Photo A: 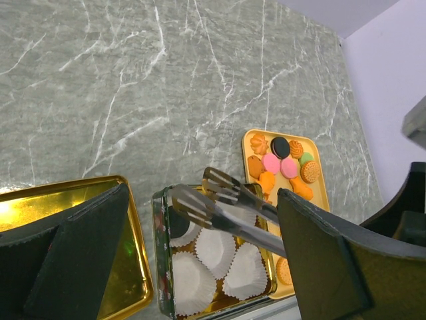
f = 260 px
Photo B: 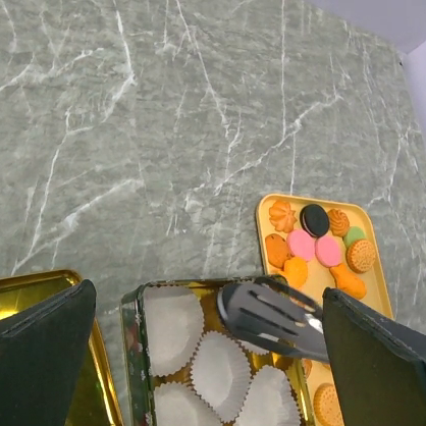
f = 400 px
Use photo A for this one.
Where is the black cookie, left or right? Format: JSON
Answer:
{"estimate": "right"}
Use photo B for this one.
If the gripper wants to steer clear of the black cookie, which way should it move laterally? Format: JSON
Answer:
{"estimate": "left"}
